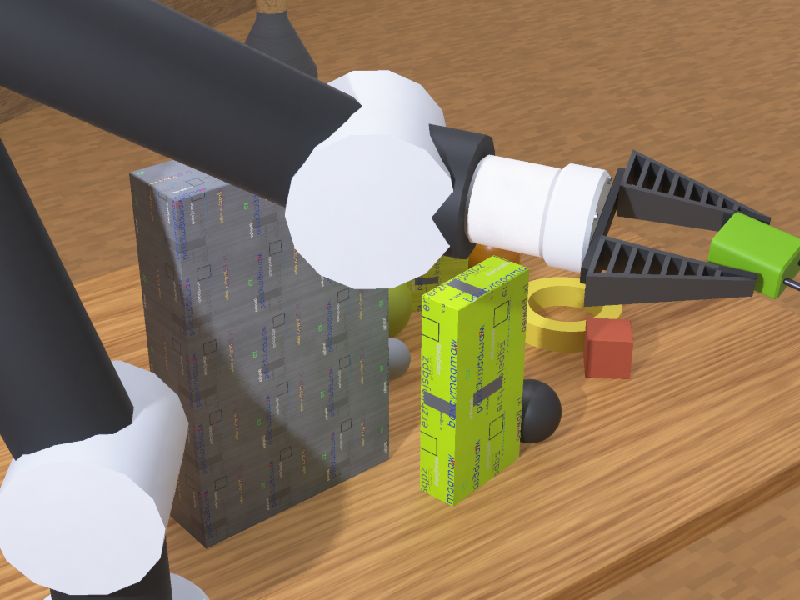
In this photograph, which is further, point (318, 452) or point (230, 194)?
point (318, 452)

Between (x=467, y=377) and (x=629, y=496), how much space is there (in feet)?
0.603

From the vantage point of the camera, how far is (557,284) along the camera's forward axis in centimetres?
137.8

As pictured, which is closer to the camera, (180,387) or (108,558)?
(108,558)

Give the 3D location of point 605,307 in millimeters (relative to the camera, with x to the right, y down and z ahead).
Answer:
(208, 8, 1334)

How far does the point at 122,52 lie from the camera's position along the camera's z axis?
721 mm

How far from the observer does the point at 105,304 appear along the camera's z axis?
1.389 meters

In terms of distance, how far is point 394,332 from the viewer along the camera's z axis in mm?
1299

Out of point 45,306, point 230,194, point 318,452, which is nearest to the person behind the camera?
point 45,306

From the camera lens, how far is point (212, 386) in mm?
979

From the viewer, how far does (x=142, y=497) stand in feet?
2.587

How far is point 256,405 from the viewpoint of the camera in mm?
1016

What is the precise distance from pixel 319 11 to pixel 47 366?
4447mm

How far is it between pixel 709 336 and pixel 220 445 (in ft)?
1.839

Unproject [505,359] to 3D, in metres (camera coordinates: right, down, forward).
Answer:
(0.086, 0.049, 1.075)

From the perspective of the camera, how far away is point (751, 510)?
1.128m

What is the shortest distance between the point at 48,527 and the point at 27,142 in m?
3.276
